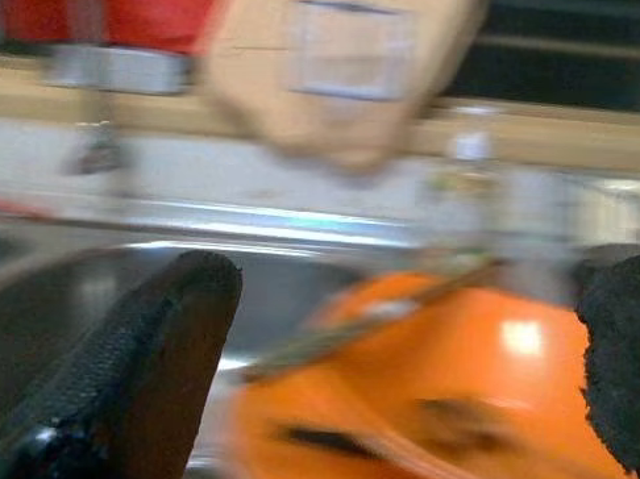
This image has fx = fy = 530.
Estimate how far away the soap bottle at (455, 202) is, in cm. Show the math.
Actual size ≈ 7.7 cm
Edge pixels: (420, 202), (497, 202)
Size in the image = 497 - 420 = 77 px
Depth = focal length × actual size / size in the image = 530 × 7.7 / 77 = 53.0 cm
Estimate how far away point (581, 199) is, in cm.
56.0
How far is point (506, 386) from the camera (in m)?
0.324
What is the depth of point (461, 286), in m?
0.349
